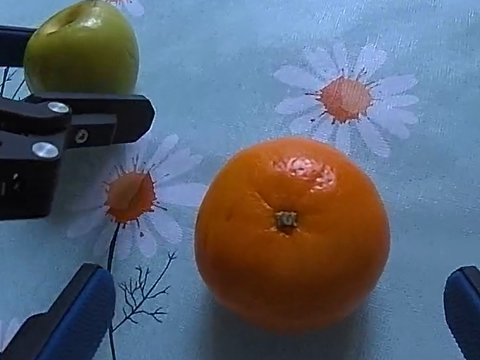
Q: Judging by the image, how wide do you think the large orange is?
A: In reality, the large orange is 5.4 cm wide.
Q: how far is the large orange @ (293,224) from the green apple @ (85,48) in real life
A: The actual distance between the green apple @ (85,48) and the large orange @ (293,224) is close to 10.3 cm.
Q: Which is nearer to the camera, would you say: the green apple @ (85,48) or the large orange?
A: Of the green apple @ (85,48) and the large orange, the one in front from the camera's view is the large orange.
